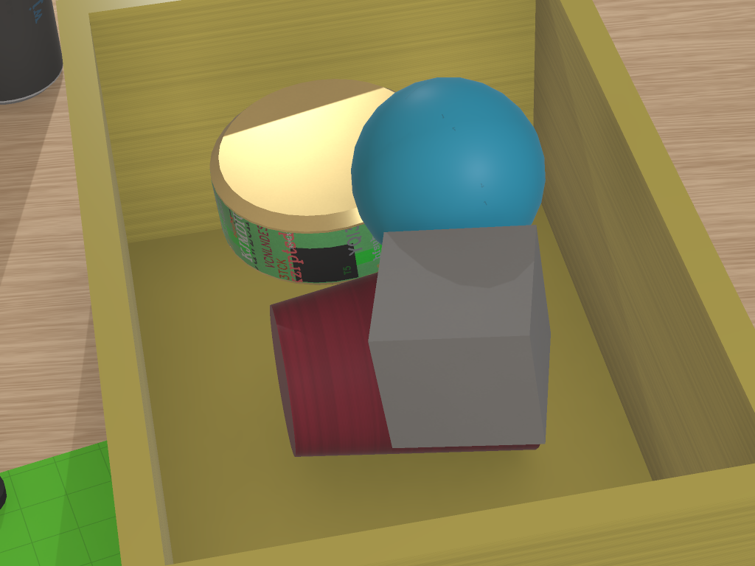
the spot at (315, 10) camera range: 75cm
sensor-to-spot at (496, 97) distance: 64cm
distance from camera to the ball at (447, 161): 62cm
